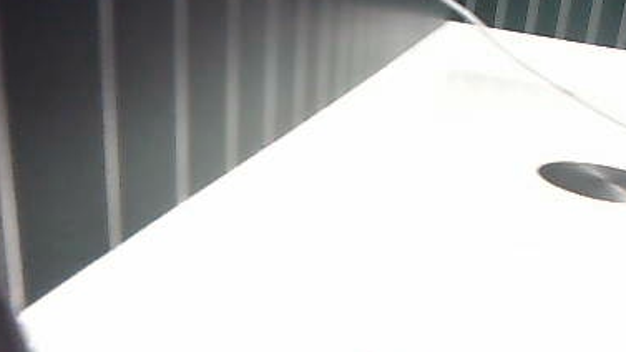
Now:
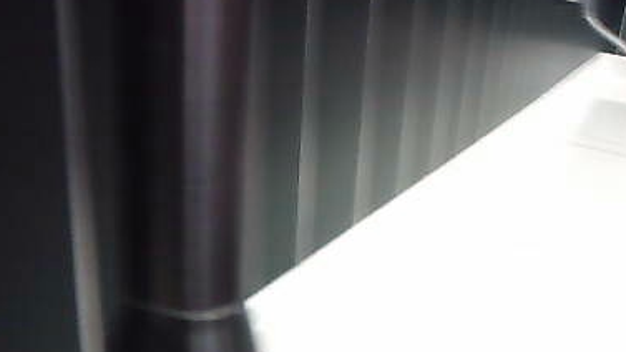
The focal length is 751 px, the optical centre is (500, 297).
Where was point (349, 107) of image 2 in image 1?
[157, 79]
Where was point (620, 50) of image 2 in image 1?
[463, 18]
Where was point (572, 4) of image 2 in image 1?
out of view
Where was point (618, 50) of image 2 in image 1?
[462, 18]
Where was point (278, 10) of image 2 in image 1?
out of view
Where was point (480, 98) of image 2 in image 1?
[315, 68]
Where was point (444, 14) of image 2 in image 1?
out of view
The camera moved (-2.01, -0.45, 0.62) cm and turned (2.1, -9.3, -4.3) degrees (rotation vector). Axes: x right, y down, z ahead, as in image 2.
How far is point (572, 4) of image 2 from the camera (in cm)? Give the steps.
Same point in image 1: out of view, so can't triangulate
Depth ≈ 109.0 cm
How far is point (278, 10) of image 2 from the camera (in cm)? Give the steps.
Same point in image 1: out of view, so can't triangulate
Depth ≈ 31.7 cm
